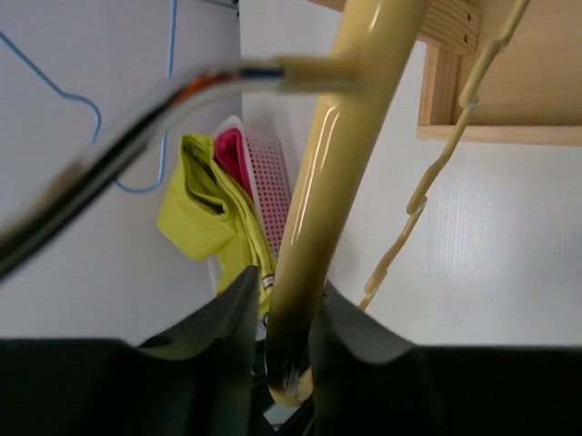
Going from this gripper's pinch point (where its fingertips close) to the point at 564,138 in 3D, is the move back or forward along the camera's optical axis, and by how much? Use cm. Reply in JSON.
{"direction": "forward", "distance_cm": 15.3}

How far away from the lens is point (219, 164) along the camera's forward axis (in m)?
0.64

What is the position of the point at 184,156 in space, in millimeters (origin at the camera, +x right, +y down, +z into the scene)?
(-193, -116, 643)

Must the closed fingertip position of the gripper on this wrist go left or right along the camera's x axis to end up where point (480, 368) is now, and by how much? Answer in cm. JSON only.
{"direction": "right", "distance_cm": 2.1}

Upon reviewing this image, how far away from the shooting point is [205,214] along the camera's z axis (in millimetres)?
677

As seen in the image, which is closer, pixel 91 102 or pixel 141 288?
pixel 91 102

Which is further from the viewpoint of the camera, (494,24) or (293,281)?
(494,24)

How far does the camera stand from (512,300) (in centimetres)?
39.6

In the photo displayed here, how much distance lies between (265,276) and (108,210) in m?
0.42

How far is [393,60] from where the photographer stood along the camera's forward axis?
0.07 meters

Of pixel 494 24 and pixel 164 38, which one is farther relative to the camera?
pixel 164 38

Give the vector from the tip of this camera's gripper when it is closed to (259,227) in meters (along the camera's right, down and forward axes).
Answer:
(-0.049, -0.009, 0.450)

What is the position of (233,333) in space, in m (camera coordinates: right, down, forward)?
(-0.013, 0.025, 0.080)

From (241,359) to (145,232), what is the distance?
2.591ft

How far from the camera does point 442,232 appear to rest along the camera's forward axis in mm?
456

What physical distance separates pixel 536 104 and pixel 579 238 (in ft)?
0.46

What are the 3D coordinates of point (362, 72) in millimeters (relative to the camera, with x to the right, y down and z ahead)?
(14, -30, 71)

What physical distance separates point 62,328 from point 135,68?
57.1cm

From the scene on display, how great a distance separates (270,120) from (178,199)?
25.0cm

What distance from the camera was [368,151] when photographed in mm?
78

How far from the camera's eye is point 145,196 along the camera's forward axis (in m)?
0.80

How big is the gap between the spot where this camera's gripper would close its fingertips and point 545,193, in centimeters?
34.0

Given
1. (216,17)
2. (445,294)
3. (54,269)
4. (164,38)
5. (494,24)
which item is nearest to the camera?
(494,24)

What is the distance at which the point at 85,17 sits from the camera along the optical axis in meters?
0.69

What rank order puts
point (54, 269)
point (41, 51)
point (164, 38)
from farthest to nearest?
point (164, 38), point (54, 269), point (41, 51)

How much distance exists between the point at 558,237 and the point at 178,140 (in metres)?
0.75

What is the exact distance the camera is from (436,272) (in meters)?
0.47
